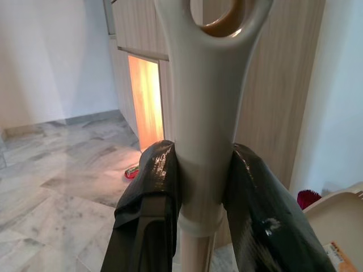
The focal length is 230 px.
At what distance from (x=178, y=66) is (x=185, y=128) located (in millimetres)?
19

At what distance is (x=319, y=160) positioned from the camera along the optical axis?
879 millimetres

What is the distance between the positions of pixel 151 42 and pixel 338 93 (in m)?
0.752

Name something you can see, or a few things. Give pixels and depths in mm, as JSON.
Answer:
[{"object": "handle", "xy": [206, 114], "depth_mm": 67}]

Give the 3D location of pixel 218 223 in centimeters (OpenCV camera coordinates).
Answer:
(1.5, 3.8, 10.0)

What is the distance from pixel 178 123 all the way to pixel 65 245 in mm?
1208

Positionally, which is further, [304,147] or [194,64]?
[304,147]

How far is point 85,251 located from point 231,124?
114.7 cm

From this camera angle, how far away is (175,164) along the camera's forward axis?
8.0 centimetres

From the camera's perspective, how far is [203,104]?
0.066 metres

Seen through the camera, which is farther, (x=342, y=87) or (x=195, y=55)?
(x=342, y=87)

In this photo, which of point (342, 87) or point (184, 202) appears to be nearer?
point (184, 202)

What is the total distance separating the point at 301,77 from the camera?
83.7 cm

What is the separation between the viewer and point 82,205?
128.0cm

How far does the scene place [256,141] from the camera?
851mm

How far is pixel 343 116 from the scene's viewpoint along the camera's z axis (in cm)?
78.5

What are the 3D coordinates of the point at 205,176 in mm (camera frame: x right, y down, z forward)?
(7, 14, 80)

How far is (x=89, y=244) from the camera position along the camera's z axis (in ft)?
3.388
